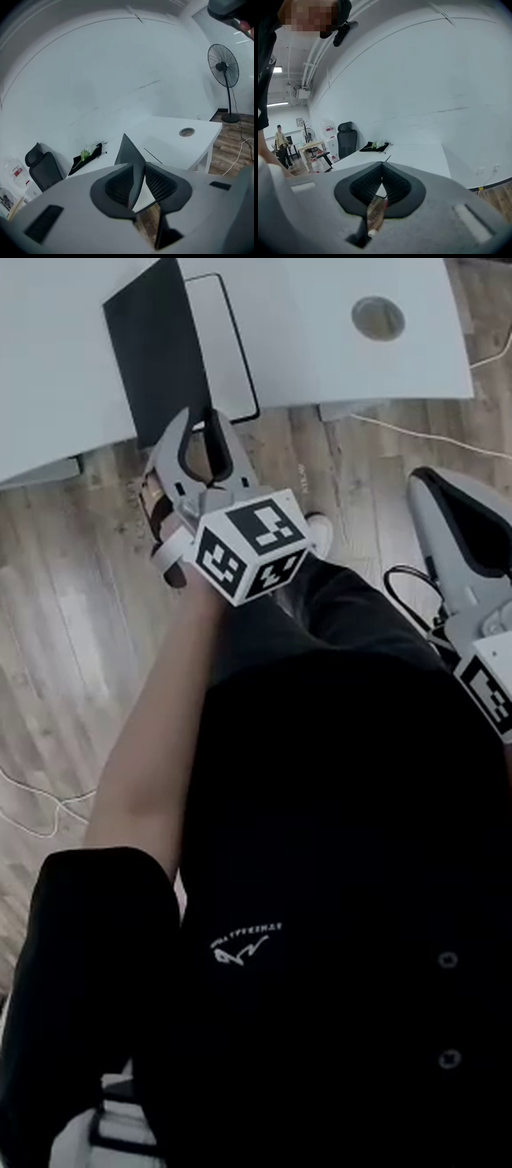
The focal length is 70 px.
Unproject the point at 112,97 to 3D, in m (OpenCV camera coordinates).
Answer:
(-0.136, -0.261, 0.632)

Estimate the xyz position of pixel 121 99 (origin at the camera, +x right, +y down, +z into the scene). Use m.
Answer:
(-0.050, -0.241, 0.650)

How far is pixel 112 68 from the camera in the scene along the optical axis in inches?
22.95

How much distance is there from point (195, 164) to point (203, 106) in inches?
53.70

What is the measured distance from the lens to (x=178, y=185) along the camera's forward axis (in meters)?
0.045

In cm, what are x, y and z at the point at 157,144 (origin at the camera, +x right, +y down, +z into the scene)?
(12.8, 7.6, 29.6)

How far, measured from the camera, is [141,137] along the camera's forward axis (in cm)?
43.6

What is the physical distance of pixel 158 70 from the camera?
64.8 centimetres

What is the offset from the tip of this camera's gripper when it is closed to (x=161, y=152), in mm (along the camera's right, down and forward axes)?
(99, 40, 140)

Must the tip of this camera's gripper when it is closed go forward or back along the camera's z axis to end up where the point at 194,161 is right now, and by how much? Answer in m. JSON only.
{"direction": "forward", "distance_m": 0.033}

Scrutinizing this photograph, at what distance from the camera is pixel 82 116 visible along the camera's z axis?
2.024 feet

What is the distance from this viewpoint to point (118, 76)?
0.607 metres

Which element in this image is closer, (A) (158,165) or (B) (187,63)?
(A) (158,165)

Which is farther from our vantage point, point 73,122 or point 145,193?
point 73,122

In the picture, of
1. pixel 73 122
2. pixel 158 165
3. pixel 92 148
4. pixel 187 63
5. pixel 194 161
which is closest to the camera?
pixel 158 165

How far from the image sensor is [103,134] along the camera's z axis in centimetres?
67.5

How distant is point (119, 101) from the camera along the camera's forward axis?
0.649m

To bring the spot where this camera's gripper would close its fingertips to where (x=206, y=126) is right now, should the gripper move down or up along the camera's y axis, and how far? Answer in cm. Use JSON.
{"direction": "up", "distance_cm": 5.6}

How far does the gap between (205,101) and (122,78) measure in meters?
1.445

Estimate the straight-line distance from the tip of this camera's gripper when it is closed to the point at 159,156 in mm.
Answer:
159

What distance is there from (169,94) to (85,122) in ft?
2.968

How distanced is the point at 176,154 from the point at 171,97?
0.762 m

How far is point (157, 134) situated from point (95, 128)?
524mm

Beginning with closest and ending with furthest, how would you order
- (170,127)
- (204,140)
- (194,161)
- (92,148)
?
(194,161) → (204,140) → (170,127) → (92,148)

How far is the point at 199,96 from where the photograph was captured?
2.624 feet

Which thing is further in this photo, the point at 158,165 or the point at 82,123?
the point at 82,123

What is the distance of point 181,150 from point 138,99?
23.16 inches
